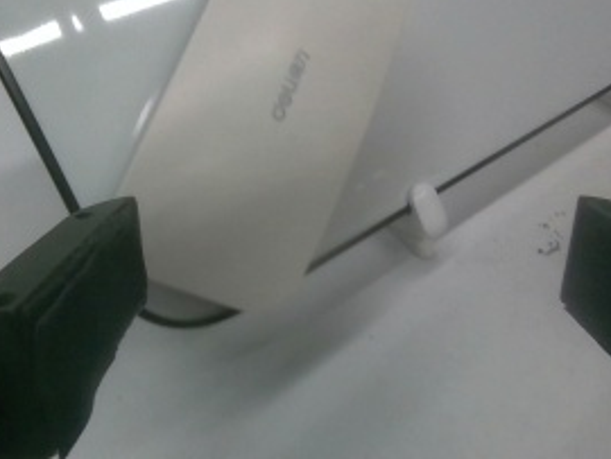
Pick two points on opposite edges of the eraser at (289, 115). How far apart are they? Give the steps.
Real size ≈ 6.0 cm
Edges: (177, 69), (359, 144)
Apparent size = sqrt((359 - 177)^2 + (144 - 69)^2) = 197 px
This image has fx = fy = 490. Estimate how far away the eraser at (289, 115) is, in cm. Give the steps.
Distance = focal length * real size / apparent size = 490 * 6.0 / 197 = 14.9 cm
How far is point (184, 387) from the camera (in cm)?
17.9
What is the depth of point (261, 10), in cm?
14.8
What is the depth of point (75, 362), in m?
0.07
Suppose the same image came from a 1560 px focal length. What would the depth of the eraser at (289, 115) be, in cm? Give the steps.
Distance = focal length * real size / apparent size = 1560 * 6.0 / 197 = 47.5 cm
